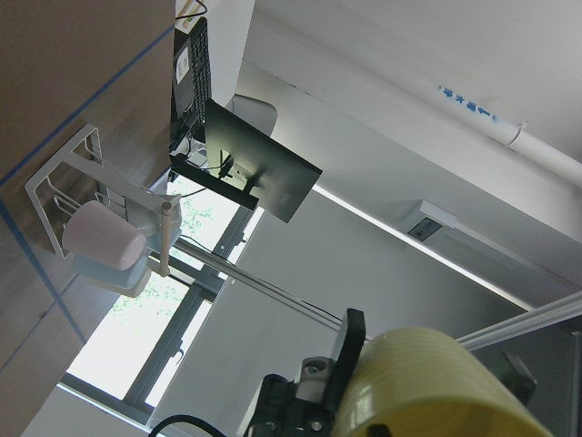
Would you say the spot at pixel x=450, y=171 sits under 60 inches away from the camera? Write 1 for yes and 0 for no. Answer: 0
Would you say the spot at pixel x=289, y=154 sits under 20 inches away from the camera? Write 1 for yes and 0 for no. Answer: 0
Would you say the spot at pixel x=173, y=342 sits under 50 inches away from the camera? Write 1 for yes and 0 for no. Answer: 0
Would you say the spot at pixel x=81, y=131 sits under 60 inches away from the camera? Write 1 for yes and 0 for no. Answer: 1
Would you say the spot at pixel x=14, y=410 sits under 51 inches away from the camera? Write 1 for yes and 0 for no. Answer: 1
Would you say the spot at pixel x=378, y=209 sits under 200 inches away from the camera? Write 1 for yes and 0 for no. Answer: 1
